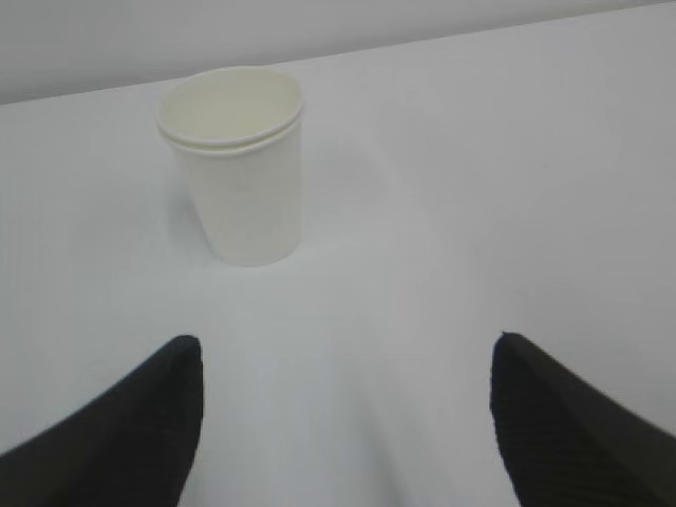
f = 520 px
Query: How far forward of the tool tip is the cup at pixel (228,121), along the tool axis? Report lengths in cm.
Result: Something like 18.3 cm.
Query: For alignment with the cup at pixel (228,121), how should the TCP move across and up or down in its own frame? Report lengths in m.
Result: It's 0.063 m to the left and 0.033 m up in the gripper's frame.
